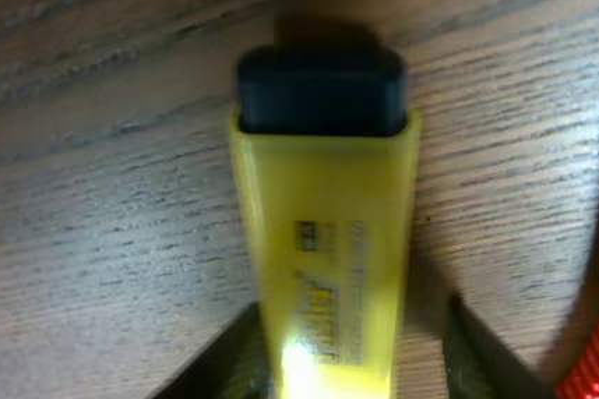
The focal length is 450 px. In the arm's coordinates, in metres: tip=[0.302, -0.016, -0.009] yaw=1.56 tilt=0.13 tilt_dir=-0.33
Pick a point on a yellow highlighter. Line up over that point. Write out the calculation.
Yellow highlighter: pixel (324, 129)
Spot straight below the gripper: (358, 323)
Gap right in the picture ≈ -0.005 m
Gap up in the picture ≈ 0.052 m
Picture right, in the arm's axes = (cos(yaw), sin(yaw)) = (cos(1.56), sin(1.56)) = (0.011, 1.000)
Picture up, in the arm's axes = (-sin(yaw), cos(yaw)) = (-1.000, 0.011)
Move = gap right × picture right + gap up × picture up = -0.005 × (0.011, 1.000) + 0.052 × (-1.000, 0.011) = (-0.052, -0.004) m
Target = tip + move = (0.302, -0.016) + (-0.052, -0.004) = (0.250, -0.020) m
Length of the move = √((-0.052)² + (-0.004)²) = 0.052 m
Already lined up (within 0.02 m)? 0.052 ≥ 0.02, so no
